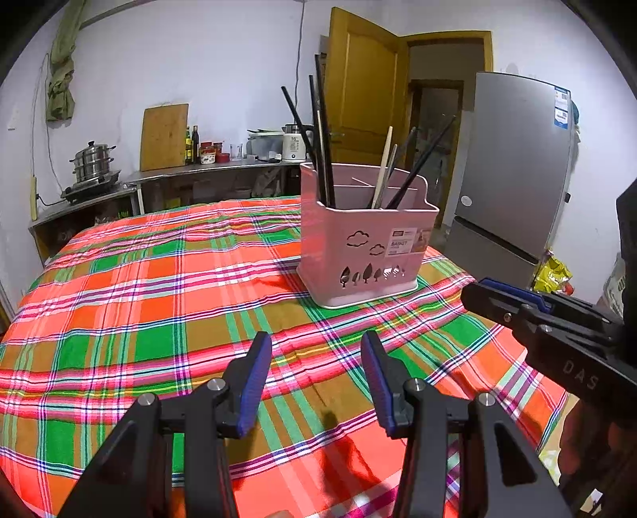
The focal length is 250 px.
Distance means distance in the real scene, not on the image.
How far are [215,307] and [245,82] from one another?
1739 mm

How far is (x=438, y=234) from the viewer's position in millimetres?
2642

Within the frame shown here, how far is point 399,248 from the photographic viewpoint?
25.8cm

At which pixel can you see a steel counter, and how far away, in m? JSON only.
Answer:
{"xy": [207, 167], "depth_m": 1.166}

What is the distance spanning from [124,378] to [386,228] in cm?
28.6

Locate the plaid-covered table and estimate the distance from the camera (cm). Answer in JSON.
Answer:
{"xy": [159, 303], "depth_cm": 23.9}

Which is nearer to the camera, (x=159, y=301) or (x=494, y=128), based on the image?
(x=159, y=301)

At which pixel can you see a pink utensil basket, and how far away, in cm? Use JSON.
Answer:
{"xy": [364, 247], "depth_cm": 23.9}

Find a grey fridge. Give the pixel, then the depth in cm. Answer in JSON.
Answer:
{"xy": [513, 171], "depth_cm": 69.9}

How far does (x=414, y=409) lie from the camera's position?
2.64 inches

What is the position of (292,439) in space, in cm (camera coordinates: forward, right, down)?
(13.7, -1.5, 11.1)

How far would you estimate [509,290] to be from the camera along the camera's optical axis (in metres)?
0.127

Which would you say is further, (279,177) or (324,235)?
(279,177)

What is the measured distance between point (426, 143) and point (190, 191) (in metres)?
3.442

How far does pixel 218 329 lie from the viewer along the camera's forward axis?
22.1cm

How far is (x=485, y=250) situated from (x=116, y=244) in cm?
127.0

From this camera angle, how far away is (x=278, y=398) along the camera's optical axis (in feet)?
0.543

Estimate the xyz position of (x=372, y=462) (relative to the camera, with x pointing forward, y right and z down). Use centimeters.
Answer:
(12.0, 3.7, 12.0)

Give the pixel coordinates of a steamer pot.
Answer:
(93, 161)

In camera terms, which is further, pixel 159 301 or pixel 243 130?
pixel 243 130

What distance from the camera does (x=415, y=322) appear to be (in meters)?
0.246

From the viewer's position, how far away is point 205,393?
0.070 metres
